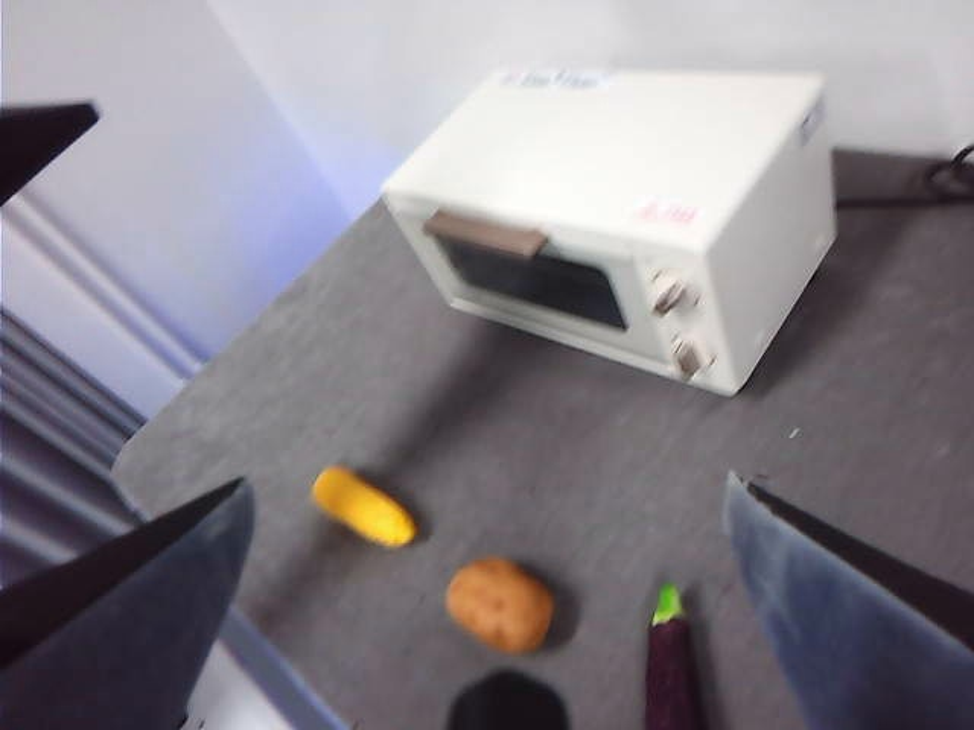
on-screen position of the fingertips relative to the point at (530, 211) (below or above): below
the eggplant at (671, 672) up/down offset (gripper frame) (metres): down: 0.297
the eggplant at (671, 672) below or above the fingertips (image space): below
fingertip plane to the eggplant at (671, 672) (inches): 9.7
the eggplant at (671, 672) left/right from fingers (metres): right: 0.119
